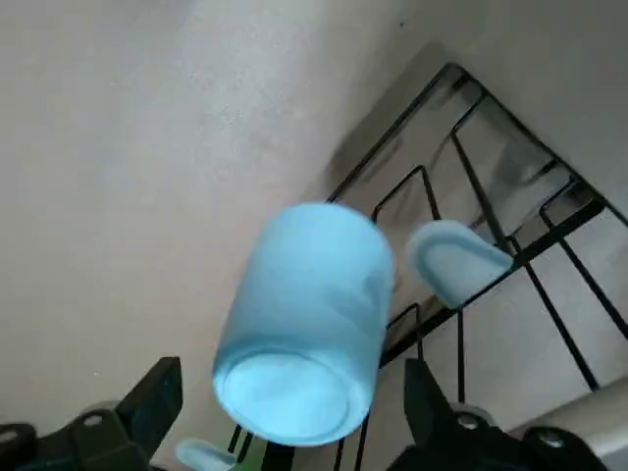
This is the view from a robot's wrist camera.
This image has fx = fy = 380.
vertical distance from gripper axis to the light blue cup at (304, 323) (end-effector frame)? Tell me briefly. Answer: You need 0.03 m up.
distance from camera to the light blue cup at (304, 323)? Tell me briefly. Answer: Depth: 0.13 m.
